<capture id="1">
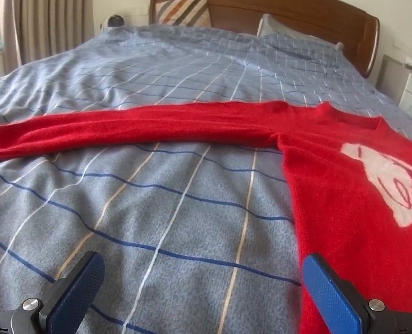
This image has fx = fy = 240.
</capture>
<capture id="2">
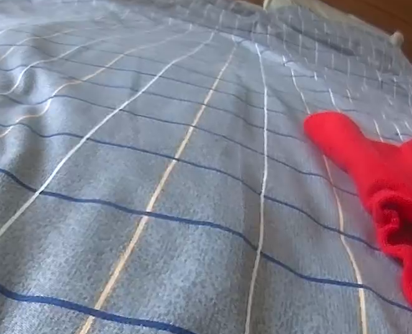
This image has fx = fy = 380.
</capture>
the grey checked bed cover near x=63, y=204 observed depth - 146 mm.
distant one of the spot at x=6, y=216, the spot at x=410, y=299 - The spot at x=410, y=299.
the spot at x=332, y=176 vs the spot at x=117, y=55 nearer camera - The spot at x=332, y=176.
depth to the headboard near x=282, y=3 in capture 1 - 1380 mm.
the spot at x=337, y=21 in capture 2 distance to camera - 1432 mm.
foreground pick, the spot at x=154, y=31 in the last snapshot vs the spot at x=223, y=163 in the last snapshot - The spot at x=223, y=163 in the last snapshot.
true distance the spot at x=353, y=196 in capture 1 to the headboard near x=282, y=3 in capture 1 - 1766 mm.
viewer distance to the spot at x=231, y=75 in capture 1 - 540 mm.
